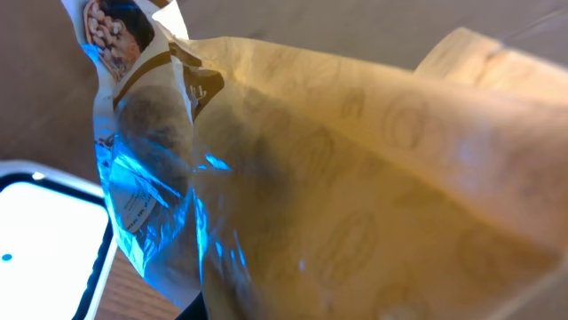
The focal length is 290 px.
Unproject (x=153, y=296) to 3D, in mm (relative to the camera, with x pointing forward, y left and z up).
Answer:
(287, 128, -138)

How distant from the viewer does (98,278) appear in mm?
181

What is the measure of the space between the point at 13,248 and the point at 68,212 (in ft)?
0.099

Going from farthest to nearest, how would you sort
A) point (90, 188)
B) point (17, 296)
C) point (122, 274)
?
point (122, 274) > point (90, 188) > point (17, 296)

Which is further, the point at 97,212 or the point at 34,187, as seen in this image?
the point at 97,212

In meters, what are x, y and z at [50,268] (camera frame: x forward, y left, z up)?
(0.160, 0.130, -0.061)

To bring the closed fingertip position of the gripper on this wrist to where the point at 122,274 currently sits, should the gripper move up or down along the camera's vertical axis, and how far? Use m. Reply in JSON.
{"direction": "down", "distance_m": 0.075}

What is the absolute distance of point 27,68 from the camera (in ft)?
0.645

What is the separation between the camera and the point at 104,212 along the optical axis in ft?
0.625

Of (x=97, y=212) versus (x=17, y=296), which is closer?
(x=17, y=296)

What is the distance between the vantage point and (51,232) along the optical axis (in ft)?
0.536

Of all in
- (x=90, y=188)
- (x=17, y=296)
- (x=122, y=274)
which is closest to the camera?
(x=17, y=296)

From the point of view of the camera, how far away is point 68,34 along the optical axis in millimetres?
188

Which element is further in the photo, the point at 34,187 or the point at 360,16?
the point at 360,16

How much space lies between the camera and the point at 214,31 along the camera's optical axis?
0.191m

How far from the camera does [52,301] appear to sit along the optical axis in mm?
158

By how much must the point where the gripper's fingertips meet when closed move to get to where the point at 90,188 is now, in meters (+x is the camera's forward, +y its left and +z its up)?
(0.092, 0.125, 0.016)

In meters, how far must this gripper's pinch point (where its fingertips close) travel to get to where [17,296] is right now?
0.149

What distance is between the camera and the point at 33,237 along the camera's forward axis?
6.16 inches

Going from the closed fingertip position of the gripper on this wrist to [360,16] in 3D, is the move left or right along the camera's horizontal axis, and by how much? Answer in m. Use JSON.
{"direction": "right", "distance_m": 0.052}

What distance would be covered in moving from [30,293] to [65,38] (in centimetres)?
15.6

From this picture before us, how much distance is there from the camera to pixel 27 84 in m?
0.197

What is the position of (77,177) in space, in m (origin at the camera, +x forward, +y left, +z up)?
(0.191, 0.136, -0.012)

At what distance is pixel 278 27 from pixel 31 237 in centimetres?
19.1

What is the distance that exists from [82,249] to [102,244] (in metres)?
0.012
